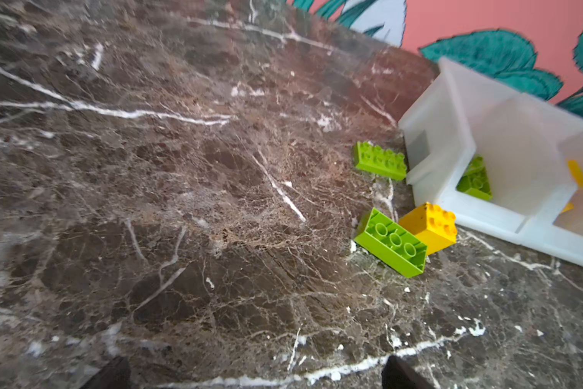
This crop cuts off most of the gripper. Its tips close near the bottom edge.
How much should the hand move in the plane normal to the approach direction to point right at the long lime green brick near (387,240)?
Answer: right 13.1 centimeters, down 3.9 centimeters
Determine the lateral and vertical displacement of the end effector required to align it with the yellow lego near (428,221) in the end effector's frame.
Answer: right 16.8 centimeters, down 2.2 centimeters
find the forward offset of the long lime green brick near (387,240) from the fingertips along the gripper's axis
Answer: roughly 15.1 centimeters
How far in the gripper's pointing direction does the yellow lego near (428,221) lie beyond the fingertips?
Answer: roughly 15.6 centimeters
